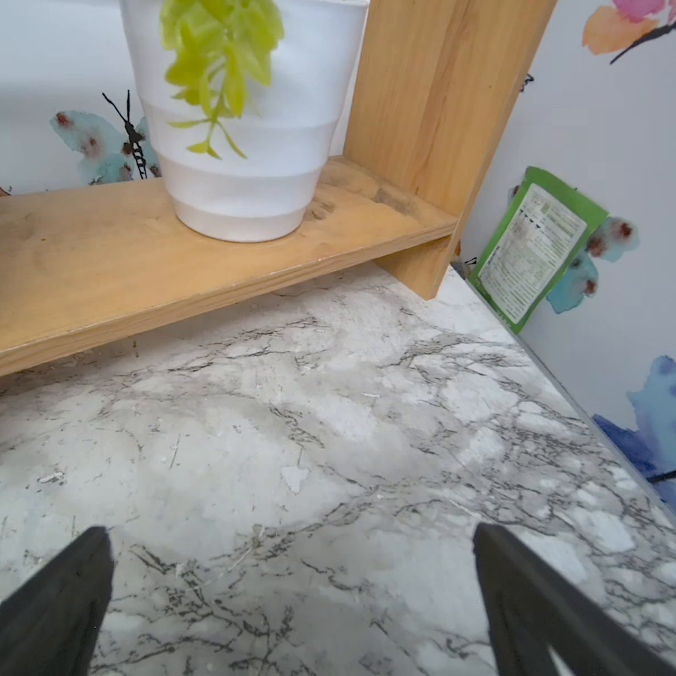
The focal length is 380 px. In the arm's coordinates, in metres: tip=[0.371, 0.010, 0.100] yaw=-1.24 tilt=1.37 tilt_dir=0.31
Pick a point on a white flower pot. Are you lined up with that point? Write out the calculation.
White flower pot: pixel (244, 147)
Spot straight below the gripper: (260, 666)
Offset right in the picture ≈ -0.028 m
Offset up in the picture ≈ 0.162 m
Picture right, in the arm's axes = (cos(yaw), sin(yaw)) = (cos(-1.24), sin(-1.24)) = (0.325, -0.946)
Picture up, in the arm's axes = (-sin(yaw), cos(yaw)) = (0.946, 0.325)
Move = offset right * picture right + offset up * picture up = -0.028 * (0.325, -0.946) + 0.162 * (0.946, 0.325) = (0.144, 0.079) m
Target = tip + move = (0.371, 0.010) + (0.144, 0.079) = (0.515, 0.089) m
Distance to move = sqrt(0.144^2 + 0.079^2) = 0.164 m
Lined up (within 0.02 m)? 0.164 >= 0.02, so no
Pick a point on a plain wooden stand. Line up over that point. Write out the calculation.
Plain wooden stand: pixel (150, 275)
Spot straight below the gripper: (260, 666)
Offset right in the picture ≈ -0.074 m
Offset up in the picture ≈ 0.135 m
Picture right, in the arm's axes = (cos(yaw), sin(yaw)) = (cos(-1.24), sin(-1.24)) = (0.325, -0.946)
Picture up, in the arm's axes = (-sin(yaw), cos(yaw)) = (0.946, 0.325)
Move = offset right * picture right + offset up * picture up = -0.074 * (0.325, -0.946) + 0.135 * (0.946, 0.325) = (0.104, 0.114) m
Target = tip + move = (0.371, 0.010) + (0.104, 0.114) = (0.475, 0.124) m
Distance to move = sqrt(0.104^2 + 0.114^2) = 0.154 m
Lined up before the move (within 0.02 m)? 0.154 >= 0.02, so no
